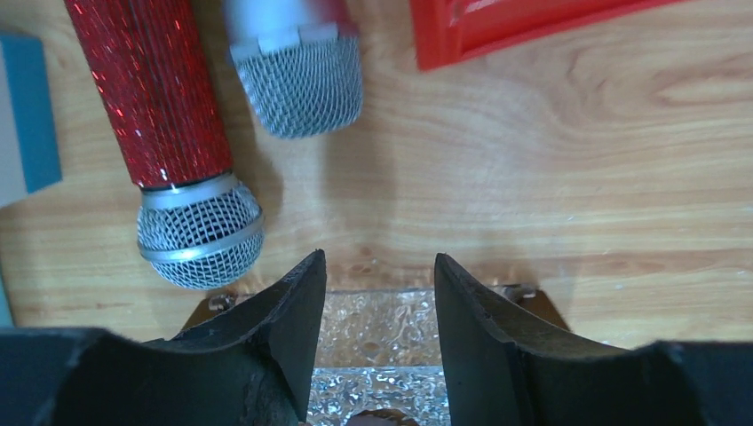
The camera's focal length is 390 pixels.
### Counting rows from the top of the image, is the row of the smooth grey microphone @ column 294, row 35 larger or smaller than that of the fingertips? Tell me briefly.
The row number is smaller for the smooth grey microphone @ column 294, row 35.

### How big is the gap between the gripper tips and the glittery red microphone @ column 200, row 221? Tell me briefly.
roughly 70 mm

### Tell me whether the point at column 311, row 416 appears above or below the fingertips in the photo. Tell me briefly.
In the photo, the point at column 311, row 416 is below the fingertips.

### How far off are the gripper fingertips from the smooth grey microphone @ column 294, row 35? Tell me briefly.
84 mm, roughly.

